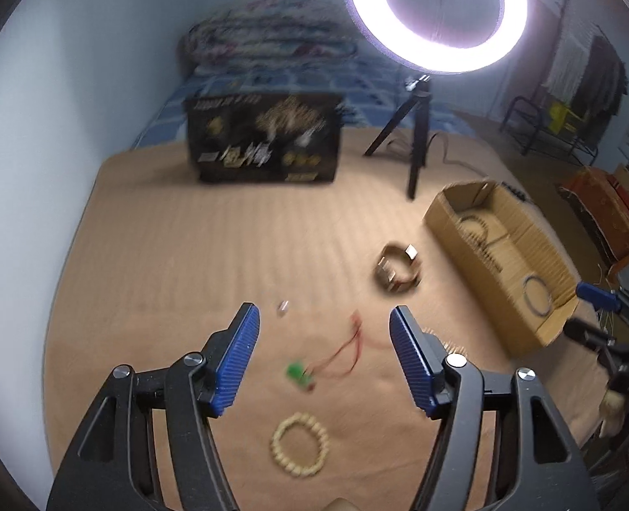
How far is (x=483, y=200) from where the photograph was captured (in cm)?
39.0

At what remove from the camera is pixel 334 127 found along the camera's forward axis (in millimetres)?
339

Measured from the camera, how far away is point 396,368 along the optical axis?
0.249 meters

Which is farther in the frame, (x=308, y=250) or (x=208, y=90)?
(x=208, y=90)

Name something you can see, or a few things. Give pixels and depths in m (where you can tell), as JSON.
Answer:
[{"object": "tripod", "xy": [419, 127], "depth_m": 0.344}, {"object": "wide cuff bracelet", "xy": [399, 268]}, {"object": "tan bedspread", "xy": [196, 251], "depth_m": 0.317}, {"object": "cardboard box", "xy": [448, 226], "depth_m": 0.310}, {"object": "black printed box", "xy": [263, 136], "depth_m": 0.346}, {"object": "red cord", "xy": [351, 348]}]

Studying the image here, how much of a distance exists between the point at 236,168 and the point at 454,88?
1919 mm

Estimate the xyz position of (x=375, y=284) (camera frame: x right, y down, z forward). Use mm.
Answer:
(75, 35, 308)

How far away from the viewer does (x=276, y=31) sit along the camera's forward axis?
70.7cm

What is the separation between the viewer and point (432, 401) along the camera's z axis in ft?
0.209

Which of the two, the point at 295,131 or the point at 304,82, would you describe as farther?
the point at 304,82

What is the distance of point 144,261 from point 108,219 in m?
0.141

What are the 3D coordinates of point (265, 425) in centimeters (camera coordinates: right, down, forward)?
(-4.9, 16.7, 21.0)

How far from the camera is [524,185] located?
3.515 feet

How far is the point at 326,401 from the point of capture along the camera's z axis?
0.748ft

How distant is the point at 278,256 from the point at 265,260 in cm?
1.7

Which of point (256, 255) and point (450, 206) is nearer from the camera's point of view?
point (256, 255)

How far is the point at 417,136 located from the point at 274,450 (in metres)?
0.455

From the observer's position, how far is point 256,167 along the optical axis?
1.237ft
